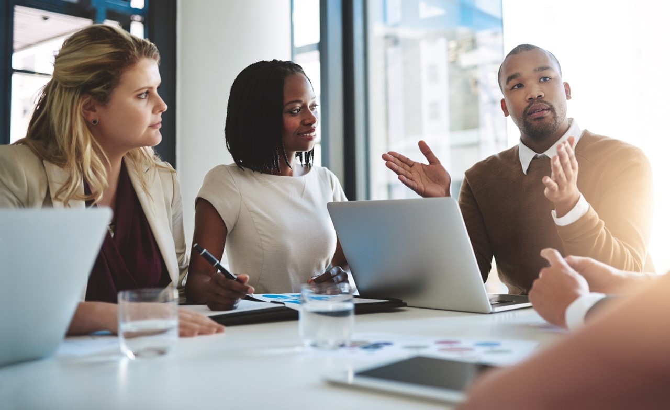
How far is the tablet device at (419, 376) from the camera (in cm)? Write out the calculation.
Edges: (325, 374), (466, 394)
Physical size ≈ 16.2 cm
Size in pixels = √((466 − 325)² + (394 − 374)²) = 142 px
Focal length ≈ 600 px
Depth = focal length × physical size ÷ size in pixels = 600 × 16.2 ÷ 142 = 68.5 cm
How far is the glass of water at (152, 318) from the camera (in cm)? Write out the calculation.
Edges: (148, 289), (148, 357)
Physical size ≈ 10.0 cm
Size in pixels = 357 − 289 = 68 px
Depth = focal length × physical size ÷ size in pixels = 600 × 10.0 ÷ 68 = 88.2 cm
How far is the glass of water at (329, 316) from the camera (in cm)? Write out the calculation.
Edges: (326, 283), (326, 349)
Physical size ≈ 10.1 cm
Size in pixels = 349 − 283 = 66 px
Depth = focal length × physical size ÷ size in pixels = 600 × 10.1 ÷ 66 = 91.8 cm
